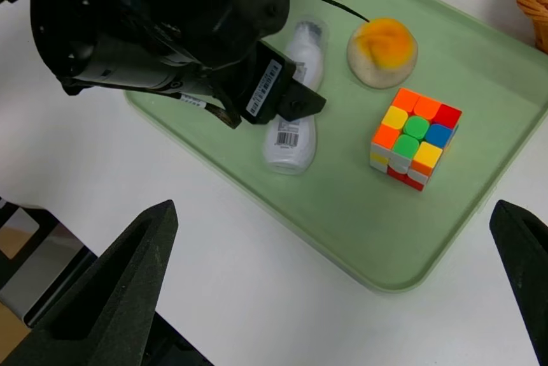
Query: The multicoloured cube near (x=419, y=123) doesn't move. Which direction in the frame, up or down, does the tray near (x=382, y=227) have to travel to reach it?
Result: up
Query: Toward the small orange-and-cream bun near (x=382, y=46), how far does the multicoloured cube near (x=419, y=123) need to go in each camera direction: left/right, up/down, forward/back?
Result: 2.1 cm left, 8.0 cm up and 3.9 cm forward
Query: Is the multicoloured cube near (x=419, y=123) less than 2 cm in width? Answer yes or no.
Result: no
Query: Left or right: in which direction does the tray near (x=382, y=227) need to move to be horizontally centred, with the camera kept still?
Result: left
